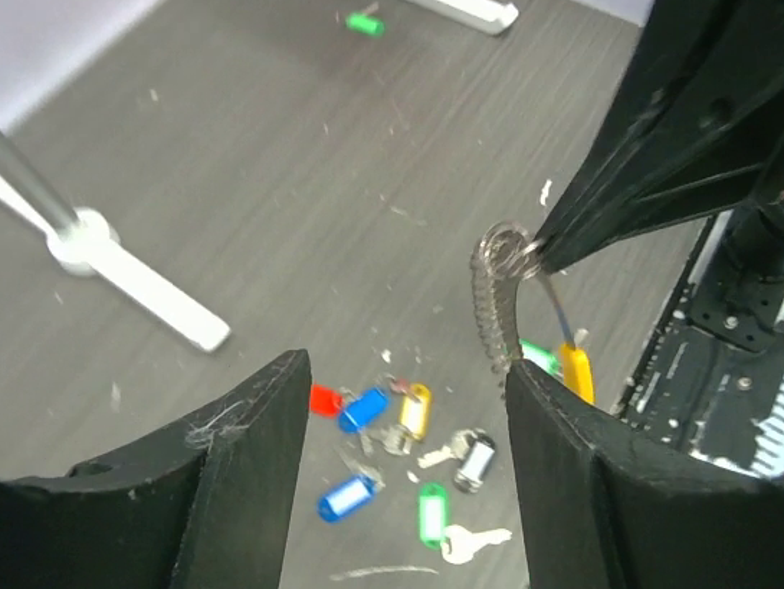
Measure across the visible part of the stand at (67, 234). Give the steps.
True size ≈ 5.3 cm
Endpoints: (52, 252), (90, 209)
Size in the image = √((90 - 52)² + (252 - 209)²) = 57 px
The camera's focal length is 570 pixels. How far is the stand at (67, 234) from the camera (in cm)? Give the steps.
Distance = focal length · true size / size in the image = 570 · 5.3 / 57 = 53.0 cm
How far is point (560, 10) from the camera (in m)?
0.686
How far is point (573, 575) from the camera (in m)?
0.085
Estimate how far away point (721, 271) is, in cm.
51.9
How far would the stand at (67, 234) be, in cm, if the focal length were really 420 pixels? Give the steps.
Distance = focal length · true size / size in the image = 420 · 5.3 / 57 = 39.1 cm
